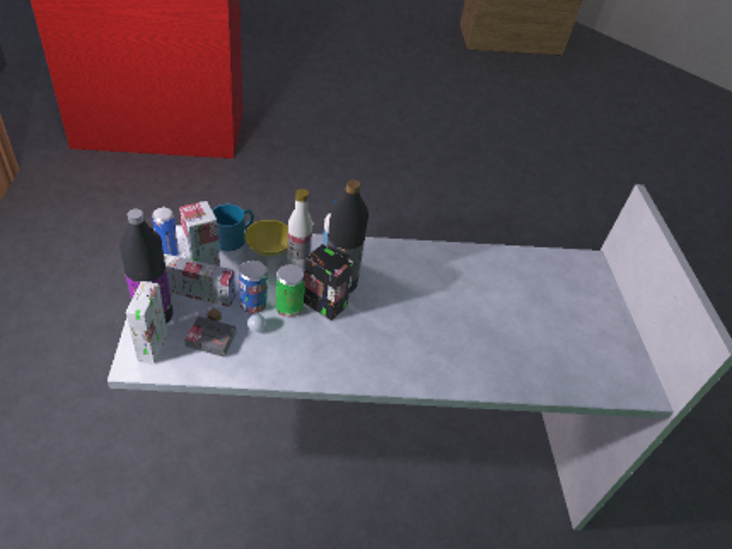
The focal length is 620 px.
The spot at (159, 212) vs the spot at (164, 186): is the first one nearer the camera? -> Yes.
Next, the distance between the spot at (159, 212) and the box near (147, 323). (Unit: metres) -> 0.35 meters.
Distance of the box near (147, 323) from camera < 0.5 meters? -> No.
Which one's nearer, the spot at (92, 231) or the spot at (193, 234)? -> The spot at (193, 234).
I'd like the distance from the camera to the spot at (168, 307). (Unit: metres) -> 1.39 meters.
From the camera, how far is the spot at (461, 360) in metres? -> 1.45 meters.
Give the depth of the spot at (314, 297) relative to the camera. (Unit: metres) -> 1.47 meters.
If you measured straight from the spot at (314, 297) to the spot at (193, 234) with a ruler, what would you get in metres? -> 0.32 meters.
